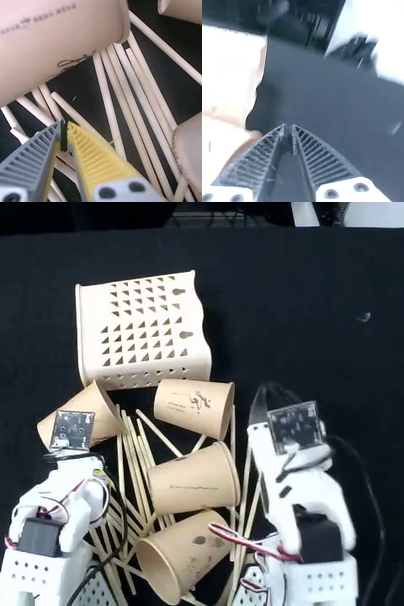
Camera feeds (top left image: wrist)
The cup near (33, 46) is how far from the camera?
8.2 centimeters
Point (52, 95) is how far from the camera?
13.7 centimeters
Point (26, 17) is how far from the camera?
7.5 centimeters
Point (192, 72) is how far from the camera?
15.6 centimeters
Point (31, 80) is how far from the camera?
9.5 centimeters
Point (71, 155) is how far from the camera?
13.6 centimeters
